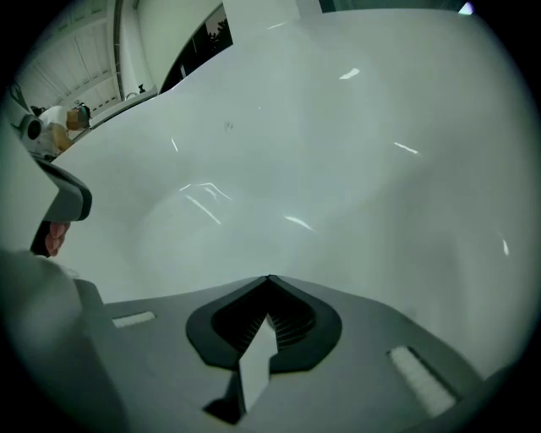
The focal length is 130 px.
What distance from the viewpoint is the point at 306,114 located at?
18.9 cm

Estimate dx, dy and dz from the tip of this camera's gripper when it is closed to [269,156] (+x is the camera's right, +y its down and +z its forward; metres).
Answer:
(0.003, -0.197, 0.186)

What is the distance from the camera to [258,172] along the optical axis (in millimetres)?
336

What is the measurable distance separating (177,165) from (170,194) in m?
0.143

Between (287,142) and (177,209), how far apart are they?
49.0cm

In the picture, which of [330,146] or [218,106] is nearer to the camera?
[330,146]

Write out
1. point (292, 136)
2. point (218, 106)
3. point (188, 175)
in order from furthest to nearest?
point (188, 175) > point (218, 106) > point (292, 136)

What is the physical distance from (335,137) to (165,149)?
0.721 meters

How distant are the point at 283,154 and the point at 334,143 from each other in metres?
0.112

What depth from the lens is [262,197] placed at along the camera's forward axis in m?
0.351

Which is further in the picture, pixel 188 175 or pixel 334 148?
pixel 188 175

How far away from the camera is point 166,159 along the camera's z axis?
0.504 metres

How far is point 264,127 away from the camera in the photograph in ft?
0.838

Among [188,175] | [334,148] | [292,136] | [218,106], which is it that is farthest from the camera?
[188,175]

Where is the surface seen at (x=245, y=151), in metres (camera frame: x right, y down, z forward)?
(-0.070, -0.176, 0.328)

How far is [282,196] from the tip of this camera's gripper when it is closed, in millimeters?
234

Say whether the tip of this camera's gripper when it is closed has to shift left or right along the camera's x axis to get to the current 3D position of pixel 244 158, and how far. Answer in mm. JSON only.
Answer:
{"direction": "left", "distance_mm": 67}

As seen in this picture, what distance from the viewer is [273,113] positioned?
0.733 feet

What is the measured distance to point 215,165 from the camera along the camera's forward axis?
41.8 cm

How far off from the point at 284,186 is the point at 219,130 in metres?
0.272

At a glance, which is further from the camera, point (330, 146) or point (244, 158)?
point (244, 158)

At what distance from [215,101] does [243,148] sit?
0.559 feet

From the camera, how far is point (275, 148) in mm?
270

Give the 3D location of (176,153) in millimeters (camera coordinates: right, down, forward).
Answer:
(-437, -288, 479)

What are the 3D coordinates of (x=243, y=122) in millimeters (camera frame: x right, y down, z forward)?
(-68, -236, 279)

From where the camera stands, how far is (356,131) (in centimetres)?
15.6
